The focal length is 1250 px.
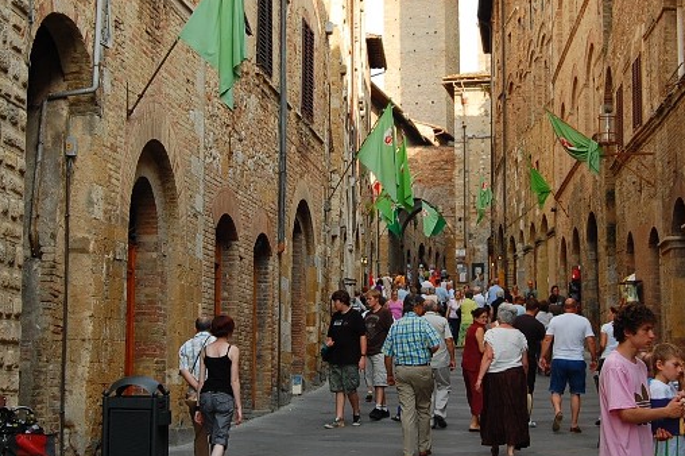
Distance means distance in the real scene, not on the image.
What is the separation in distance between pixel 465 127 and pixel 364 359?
144 ft

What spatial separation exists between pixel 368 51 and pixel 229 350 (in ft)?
108

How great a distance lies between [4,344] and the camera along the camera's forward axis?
351 inches

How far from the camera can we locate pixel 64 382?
35.1 feet

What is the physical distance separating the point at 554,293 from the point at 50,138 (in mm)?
14257

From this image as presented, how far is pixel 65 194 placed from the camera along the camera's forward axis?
35.3ft

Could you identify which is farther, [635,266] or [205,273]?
[635,266]

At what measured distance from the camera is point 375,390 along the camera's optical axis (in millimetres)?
16307

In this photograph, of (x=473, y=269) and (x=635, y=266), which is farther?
(x=473, y=269)

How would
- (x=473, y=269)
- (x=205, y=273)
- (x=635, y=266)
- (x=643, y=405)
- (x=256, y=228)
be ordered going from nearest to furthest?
1. (x=643, y=405)
2. (x=205, y=273)
3. (x=256, y=228)
4. (x=635, y=266)
5. (x=473, y=269)

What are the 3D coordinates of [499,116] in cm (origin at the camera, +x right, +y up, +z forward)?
(613, 434, 4855)

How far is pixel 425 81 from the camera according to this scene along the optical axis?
222 feet

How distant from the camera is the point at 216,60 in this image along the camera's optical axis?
11.8 m

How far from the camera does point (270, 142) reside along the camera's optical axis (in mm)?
18956

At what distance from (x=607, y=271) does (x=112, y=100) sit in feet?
52.5

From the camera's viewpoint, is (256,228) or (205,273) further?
(256,228)

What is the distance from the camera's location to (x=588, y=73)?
28.0 m

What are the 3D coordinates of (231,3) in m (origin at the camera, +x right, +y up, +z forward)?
(-1.08, 2.17, 12.07)

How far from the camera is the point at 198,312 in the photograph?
14.5 meters

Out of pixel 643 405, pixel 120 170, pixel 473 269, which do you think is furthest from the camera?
pixel 473 269

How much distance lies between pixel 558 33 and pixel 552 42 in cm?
135

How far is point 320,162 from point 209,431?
45.6ft

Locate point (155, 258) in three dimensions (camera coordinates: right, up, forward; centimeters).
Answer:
(-198, -32, 1326)
